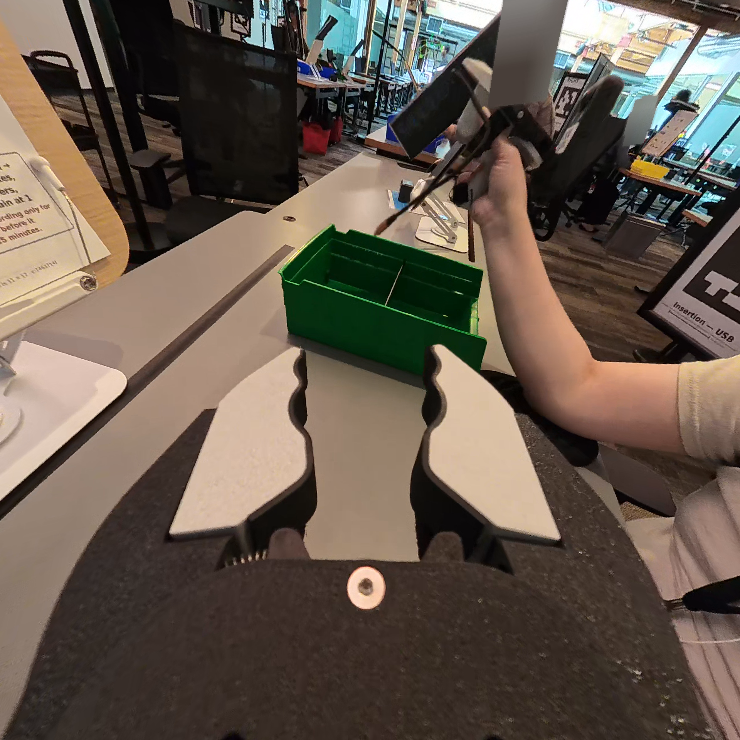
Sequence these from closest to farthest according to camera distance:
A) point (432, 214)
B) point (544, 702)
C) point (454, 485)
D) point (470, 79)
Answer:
point (544, 702) < point (454, 485) < point (470, 79) < point (432, 214)

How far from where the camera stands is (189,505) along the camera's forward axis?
2.56 inches

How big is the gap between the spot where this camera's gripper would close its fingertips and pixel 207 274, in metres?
0.508

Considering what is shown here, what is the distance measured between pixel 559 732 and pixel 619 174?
520.8cm

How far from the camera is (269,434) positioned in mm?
82

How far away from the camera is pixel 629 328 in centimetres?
232.9

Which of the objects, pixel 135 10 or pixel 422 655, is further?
pixel 135 10

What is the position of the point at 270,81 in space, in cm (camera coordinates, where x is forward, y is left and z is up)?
(124.7, 40.0, 116.0)

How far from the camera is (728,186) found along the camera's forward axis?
3935 mm

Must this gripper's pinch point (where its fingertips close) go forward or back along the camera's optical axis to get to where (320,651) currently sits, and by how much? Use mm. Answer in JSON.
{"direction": "back", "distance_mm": 101}

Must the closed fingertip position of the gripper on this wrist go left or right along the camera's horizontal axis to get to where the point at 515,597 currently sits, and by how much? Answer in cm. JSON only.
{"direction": "right", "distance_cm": 2.4}

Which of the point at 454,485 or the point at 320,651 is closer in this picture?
the point at 320,651

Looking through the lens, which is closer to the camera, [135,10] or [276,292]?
[276,292]

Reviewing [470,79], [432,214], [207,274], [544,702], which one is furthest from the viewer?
[432,214]

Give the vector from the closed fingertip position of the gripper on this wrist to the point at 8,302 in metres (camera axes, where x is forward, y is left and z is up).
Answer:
(0.075, 0.253, 0.039)

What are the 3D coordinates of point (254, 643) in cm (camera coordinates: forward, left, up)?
(4.3, 1.6, -3.8)

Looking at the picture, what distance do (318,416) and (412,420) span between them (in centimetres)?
12.0

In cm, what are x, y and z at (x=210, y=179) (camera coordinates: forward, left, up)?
(137.3, 70.5, 84.1)

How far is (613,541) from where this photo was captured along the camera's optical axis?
0.198ft

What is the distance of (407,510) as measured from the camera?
31.9 centimetres

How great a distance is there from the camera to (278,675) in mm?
41

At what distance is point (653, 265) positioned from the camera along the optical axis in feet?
11.844

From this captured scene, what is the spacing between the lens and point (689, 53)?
4.603 metres

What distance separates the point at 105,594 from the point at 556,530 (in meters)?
0.082

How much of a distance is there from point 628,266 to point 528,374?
4093 millimetres

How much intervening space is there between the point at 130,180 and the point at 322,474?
1.982m

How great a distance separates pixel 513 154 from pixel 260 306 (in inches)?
15.86
